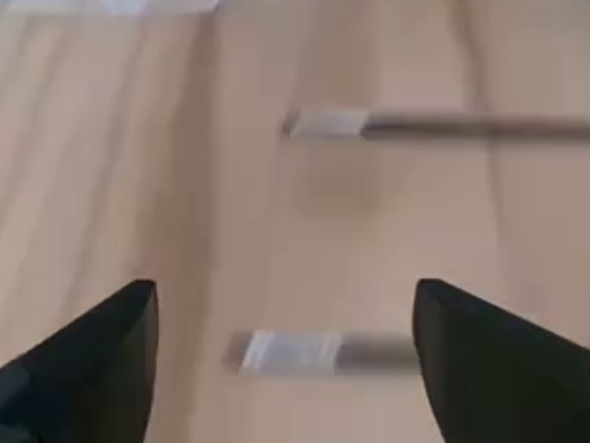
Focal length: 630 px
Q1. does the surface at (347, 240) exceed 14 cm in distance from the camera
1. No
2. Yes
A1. 2.

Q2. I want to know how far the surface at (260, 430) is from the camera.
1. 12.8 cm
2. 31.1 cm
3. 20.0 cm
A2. 3.

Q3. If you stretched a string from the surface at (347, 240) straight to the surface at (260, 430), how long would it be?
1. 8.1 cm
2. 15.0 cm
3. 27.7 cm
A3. 1.

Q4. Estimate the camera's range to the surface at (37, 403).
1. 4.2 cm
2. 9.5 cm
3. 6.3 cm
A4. 3.

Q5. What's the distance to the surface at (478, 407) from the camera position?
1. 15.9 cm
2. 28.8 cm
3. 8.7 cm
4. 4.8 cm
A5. 3.

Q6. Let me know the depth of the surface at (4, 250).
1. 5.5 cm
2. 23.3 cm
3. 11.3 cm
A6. 2.

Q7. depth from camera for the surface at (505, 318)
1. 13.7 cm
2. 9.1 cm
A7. 2.

